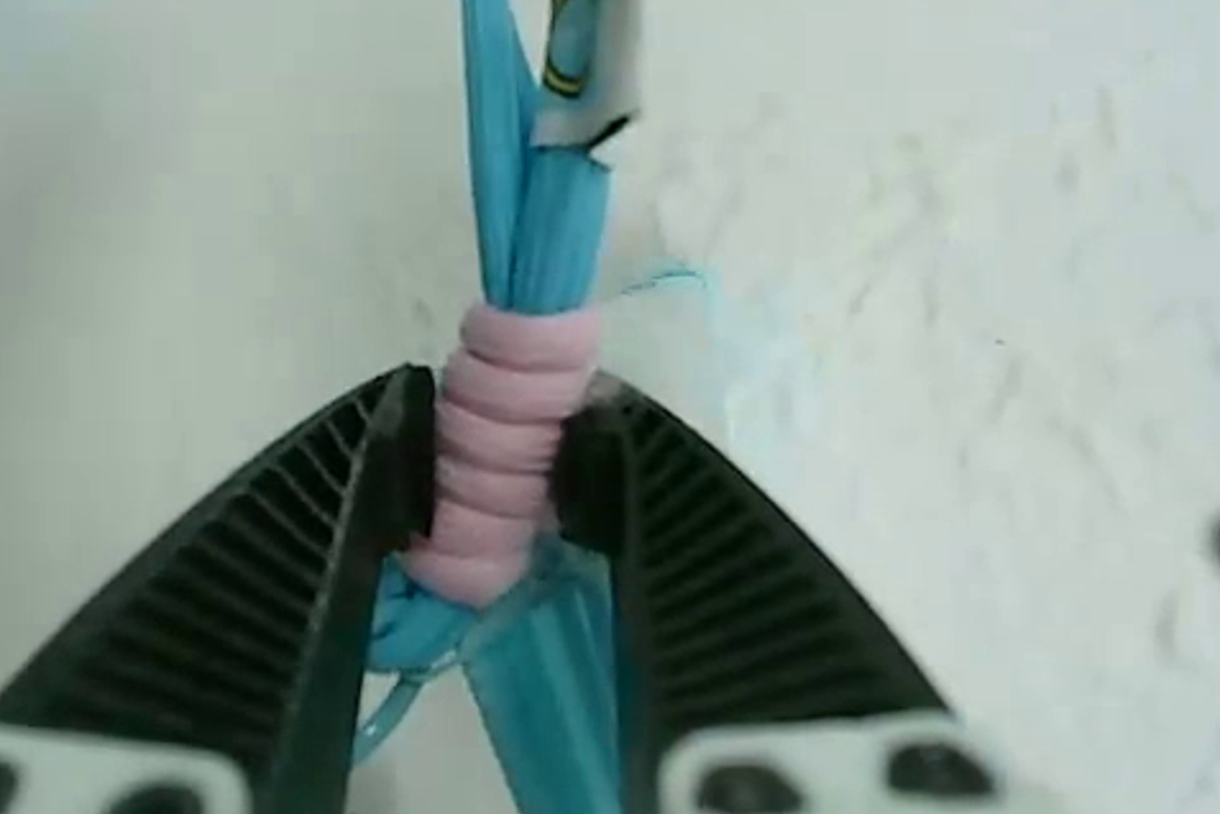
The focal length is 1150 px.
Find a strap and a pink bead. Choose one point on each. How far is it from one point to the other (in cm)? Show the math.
Strap: pixel (502, 29), depth ≈ 13.2 cm
Pink bead: pixel (500, 456), depth ≈ 13.2 cm
Offset in the image plane ≈ 4.9 cm
Depth offset = 13.2 - 13.2 = 0.0 cm
Straight-line distance = √(offset in the image plane² + depth offset²) = √(4.9² + 0.0²) = 4.9 cm
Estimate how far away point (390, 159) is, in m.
0.381
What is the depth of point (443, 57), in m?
0.386
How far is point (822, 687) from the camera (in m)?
0.087
